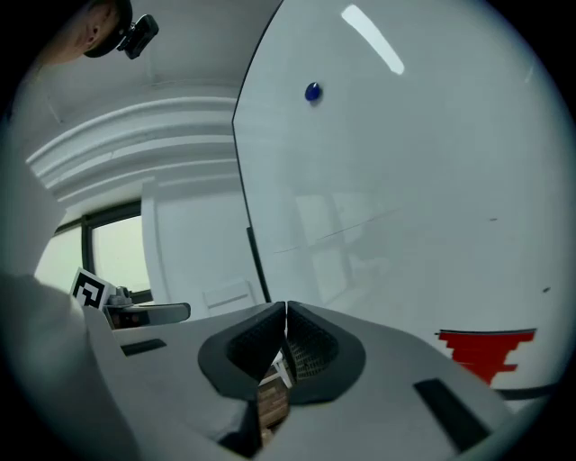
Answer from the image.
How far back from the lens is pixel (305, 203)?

22.9 centimeters

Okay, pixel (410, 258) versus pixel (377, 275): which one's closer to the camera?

Pixel (410, 258)

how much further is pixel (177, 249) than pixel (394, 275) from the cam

73.3 centimeters

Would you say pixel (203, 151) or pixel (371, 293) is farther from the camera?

Pixel (203, 151)

